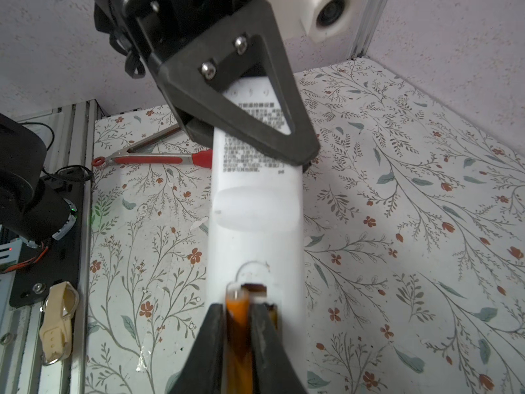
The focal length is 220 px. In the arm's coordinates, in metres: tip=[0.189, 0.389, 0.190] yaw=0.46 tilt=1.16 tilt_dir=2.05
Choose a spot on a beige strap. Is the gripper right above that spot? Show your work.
Beige strap: pixel (55, 331)
Going straight down, the gripper lands at: (235, 316)
Error right in the image ≈ -0.187 m
Error up in the image ≈ 0.020 m (as if seen from straight overhead; perspective puts the point's pixel below the landing spot)
Image right, in the arm's axes = (cos(yaw), sin(yaw)) = (cos(0.46), sin(0.46)) = (0.896, 0.444)
Image up, in the arm's axes = (-sin(yaw), cos(yaw)) = (-0.444, 0.896)
Move = error right * image right + error up * image up = -0.187 * (0.896, 0.444) + 0.020 * (-0.444, 0.896) = (-0.176, -0.065) m
New position = tip + move = (0.189, 0.389) + (-0.176, -0.065) = (0.013, 0.324) m
Length of the move = sqrt((-0.176)^2 + (-0.065)^2) = 0.188 m
Lined up (within 0.02 m)? 0.188 >= 0.02, so no
